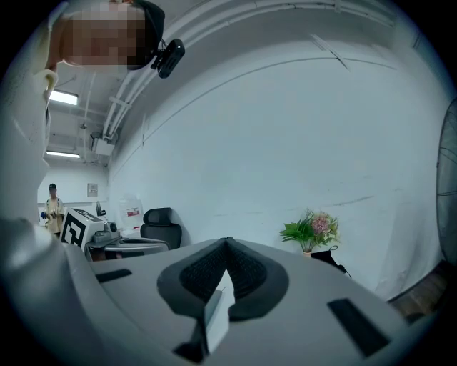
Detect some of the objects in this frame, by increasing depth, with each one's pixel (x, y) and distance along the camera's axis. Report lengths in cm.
green plant with pink flowers: [316, 229], 34.2 cm
black office chair: [158, 225], 86.5 cm

